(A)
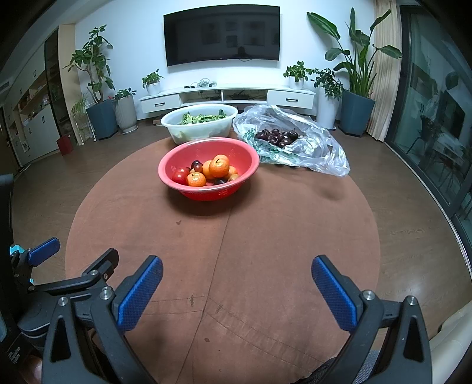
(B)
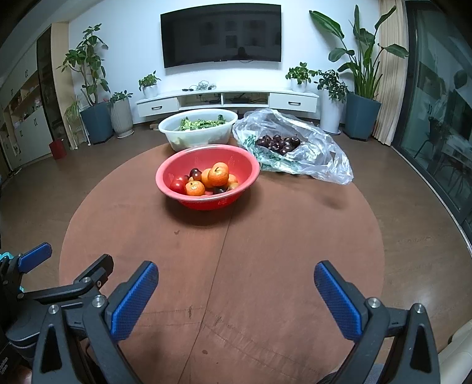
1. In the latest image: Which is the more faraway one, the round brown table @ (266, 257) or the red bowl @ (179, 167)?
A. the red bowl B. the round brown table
A. the red bowl
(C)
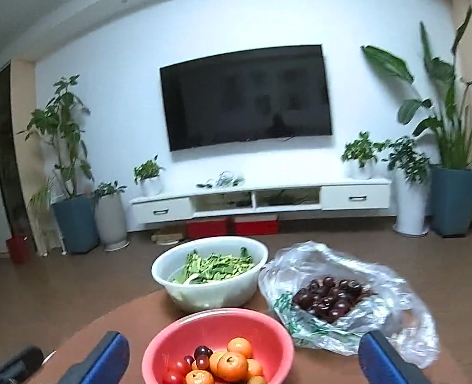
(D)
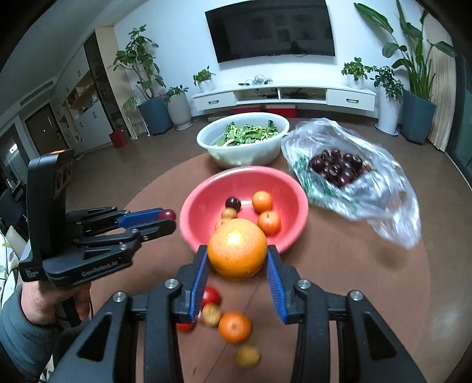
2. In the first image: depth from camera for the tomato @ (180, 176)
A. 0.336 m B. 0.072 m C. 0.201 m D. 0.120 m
A. 0.336 m
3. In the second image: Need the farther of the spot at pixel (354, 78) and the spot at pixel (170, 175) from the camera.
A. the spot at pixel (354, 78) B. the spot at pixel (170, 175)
A. the spot at pixel (354, 78)
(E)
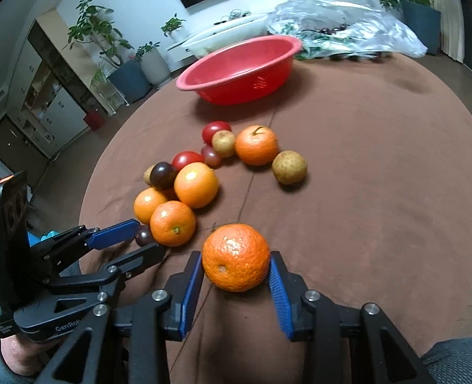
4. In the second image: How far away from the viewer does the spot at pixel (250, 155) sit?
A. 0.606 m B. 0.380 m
B. 0.380 m
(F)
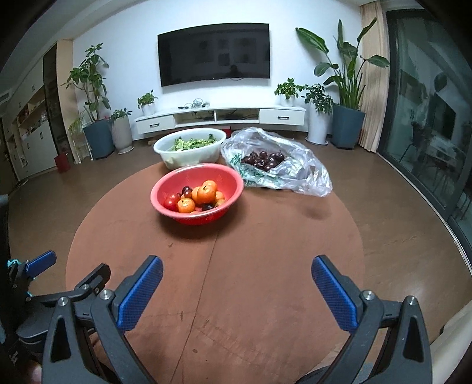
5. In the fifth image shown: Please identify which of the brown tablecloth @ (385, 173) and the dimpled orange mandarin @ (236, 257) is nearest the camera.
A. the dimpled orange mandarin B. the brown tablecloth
A. the dimpled orange mandarin
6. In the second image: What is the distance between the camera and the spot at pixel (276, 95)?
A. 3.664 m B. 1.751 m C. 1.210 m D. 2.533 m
B. 1.751 m
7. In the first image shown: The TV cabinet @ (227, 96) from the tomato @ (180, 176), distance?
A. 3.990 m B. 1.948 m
B. 1.948 m
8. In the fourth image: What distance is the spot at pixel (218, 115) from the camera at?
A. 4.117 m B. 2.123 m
B. 2.123 m
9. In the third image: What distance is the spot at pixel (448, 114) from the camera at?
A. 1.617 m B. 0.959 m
A. 1.617 m
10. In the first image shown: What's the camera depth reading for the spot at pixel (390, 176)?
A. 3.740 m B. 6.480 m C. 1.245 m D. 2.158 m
C. 1.245 m
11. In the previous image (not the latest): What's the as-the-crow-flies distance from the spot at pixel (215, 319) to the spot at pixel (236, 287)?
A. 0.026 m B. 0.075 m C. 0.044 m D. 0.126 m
C. 0.044 m
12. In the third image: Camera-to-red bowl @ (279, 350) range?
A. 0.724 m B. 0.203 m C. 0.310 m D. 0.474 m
C. 0.310 m
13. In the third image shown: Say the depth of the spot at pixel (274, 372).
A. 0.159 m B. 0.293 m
B. 0.293 m
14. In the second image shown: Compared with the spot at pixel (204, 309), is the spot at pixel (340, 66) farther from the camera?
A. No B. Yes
B. Yes
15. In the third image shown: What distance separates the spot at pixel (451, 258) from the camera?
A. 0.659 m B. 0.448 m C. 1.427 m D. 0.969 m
C. 1.427 m
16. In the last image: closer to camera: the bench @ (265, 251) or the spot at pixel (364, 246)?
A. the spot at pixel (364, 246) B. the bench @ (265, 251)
B. the bench @ (265, 251)
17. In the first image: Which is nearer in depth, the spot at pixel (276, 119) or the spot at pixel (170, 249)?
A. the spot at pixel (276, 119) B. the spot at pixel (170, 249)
B. the spot at pixel (170, 249)
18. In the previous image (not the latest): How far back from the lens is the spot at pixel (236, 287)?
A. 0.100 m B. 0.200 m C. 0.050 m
A. 0.100 m
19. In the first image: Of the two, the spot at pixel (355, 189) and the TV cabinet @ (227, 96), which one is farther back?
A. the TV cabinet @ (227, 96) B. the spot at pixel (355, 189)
A. the TV cabinet @ (227, 96)
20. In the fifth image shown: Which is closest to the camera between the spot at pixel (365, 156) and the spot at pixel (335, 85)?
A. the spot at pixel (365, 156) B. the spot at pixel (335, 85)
A. the spot at pixel (365, 156)
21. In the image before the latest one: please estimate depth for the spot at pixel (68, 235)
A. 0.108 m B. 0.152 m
B. 0.152 m
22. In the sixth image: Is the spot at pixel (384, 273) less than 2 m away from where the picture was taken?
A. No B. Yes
B. Yes
